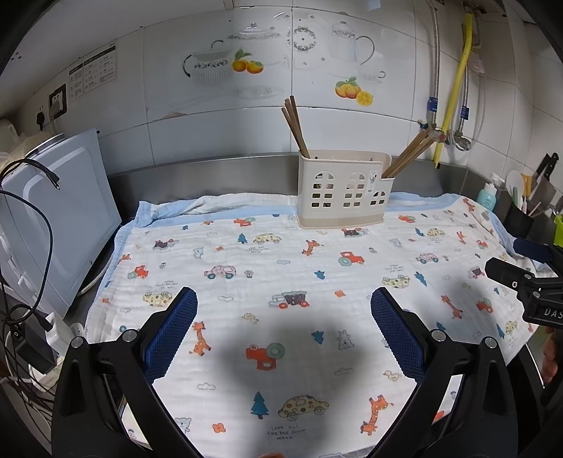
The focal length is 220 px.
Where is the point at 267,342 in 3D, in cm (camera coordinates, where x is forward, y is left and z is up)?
(23.3, 2.0, -13.7)

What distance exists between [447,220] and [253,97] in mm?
561

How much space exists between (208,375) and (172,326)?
0.577ft

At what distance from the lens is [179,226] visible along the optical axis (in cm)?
42.5

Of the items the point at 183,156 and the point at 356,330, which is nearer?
the point at 356,330

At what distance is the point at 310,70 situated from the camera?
1.237 feet

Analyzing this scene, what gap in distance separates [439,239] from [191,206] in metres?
0.56

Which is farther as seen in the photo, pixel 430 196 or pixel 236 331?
pixel 430 196

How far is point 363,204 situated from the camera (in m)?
0.41

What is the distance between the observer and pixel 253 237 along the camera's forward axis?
40.1 centimetres

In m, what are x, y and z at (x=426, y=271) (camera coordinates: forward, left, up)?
(0.322, -0.255, -0.077)

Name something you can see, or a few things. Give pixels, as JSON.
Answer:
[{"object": "pale blue-white appliance", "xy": [63, 218]}]

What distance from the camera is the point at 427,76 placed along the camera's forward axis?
38.5 centimetres

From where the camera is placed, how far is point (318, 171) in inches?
14.12

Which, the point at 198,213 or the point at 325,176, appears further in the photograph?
the point at 198,213

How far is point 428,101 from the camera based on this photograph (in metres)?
0.42

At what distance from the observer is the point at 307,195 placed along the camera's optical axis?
0.39 meters

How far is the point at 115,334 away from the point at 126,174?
1.228 feet
